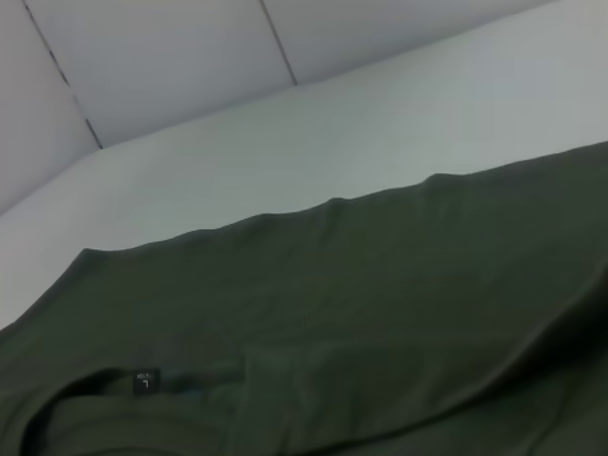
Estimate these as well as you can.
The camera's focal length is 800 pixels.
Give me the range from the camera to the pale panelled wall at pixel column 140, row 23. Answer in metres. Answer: Approx. 1.18m.
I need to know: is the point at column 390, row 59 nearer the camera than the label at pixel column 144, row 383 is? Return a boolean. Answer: False
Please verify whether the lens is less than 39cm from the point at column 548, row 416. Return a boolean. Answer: True
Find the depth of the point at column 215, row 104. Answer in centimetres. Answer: Approx. 120cm.
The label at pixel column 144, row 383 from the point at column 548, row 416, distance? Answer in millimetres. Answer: Approx. 256mm.
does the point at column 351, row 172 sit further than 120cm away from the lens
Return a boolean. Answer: False
